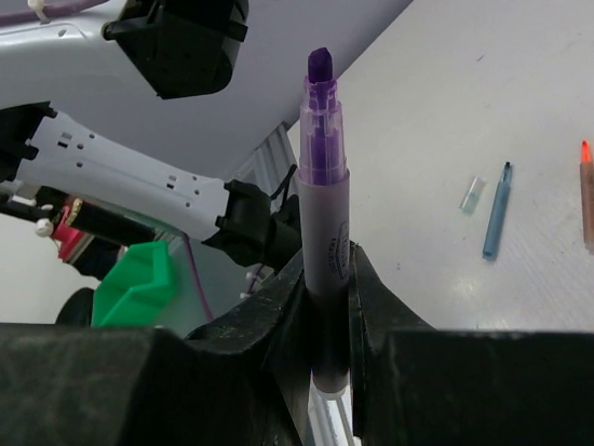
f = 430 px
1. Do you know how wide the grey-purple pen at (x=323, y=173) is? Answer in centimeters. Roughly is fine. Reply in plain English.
The grey-purple pen at (x=323, y=173) is approximately 1 centimeter in width.
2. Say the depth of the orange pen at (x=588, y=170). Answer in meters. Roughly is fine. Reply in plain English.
The distance from the camera to the orange pen at (x=588, y=170) is 0.38 meters.
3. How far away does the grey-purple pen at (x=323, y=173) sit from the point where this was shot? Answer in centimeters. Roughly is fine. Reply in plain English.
The grey-purple pen at (x=323, y=173) sits 9 centimeters from the camera.
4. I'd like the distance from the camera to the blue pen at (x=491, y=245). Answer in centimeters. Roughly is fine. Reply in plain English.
In this image, the depth of the blue pen at (x=491, y=245) is roughly 41 centimeters.
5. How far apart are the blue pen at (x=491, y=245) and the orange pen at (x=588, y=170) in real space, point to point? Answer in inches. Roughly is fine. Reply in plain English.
The real-world distance between the blue pen at (x=491, y=245) and the orange pen at (x=588, y=170) is approximately 4 inches.
